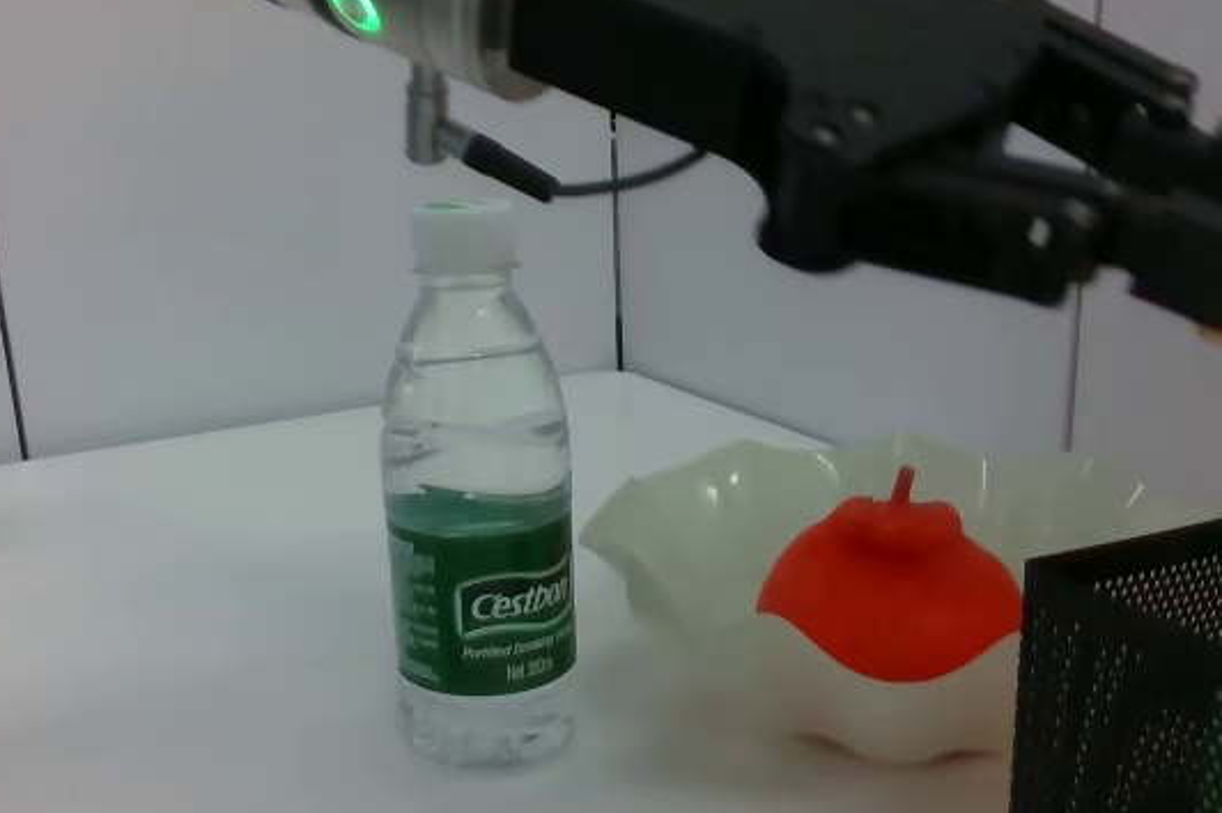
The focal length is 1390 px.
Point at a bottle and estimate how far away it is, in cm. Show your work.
Location: (481, 513)
Opposite edges: (467, 202), (485, 767)
Apparent span = √((485 − 467)² + (767 − 202)²) = 565 px
True span ≈ 17.6 cm
Distance from the camera = focal length × true span ÷ apparent span = 1390 × 17.6 ÷ 565 = 43.3 cm
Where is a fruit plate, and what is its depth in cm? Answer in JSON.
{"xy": [717, 554], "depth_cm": 55.0}
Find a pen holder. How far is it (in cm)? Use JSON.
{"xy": [1119, 786], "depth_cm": 28.7}
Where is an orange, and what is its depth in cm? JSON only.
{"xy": [894, 589], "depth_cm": 44.0}
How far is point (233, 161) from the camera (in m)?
0.829
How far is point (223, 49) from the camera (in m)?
0.809
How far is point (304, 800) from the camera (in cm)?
43.4
